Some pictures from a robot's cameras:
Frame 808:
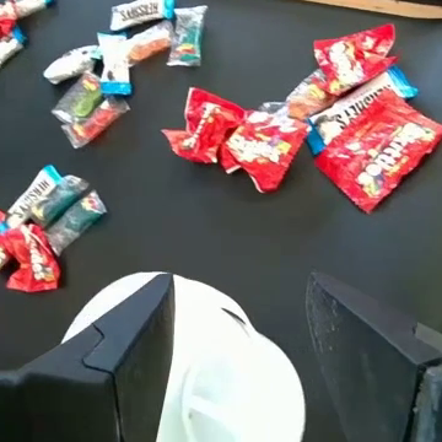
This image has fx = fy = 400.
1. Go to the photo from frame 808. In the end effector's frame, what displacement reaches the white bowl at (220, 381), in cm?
0.2 to the left, 17.6 down, 15.5 forward
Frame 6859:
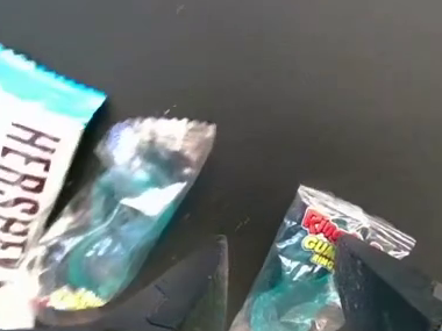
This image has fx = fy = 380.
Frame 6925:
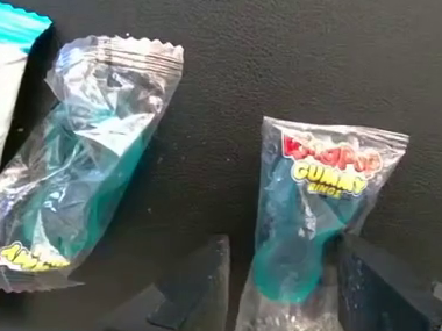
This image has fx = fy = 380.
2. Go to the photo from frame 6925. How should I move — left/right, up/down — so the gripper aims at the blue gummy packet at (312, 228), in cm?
0.5 to the right, 1.2 up
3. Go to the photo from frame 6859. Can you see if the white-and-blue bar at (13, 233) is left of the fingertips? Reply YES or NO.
YES.
